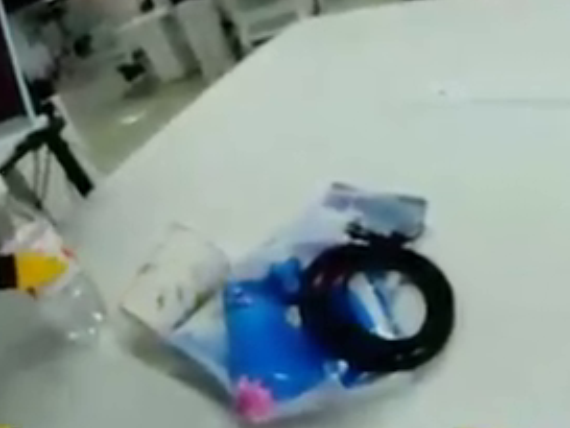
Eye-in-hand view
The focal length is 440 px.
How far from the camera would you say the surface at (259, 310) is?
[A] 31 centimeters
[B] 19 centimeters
[A]
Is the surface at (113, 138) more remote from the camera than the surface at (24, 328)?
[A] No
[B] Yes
[B]
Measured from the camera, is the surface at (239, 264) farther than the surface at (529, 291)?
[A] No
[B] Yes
[B]
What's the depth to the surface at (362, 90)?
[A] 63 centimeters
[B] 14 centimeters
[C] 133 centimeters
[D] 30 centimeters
[A]
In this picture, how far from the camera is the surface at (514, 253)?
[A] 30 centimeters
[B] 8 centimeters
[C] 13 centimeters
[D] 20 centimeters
[A]
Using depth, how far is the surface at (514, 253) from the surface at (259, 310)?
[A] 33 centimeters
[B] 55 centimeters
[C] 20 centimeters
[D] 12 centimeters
[C]
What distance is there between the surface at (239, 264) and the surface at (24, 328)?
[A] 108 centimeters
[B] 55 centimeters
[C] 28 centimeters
[C]
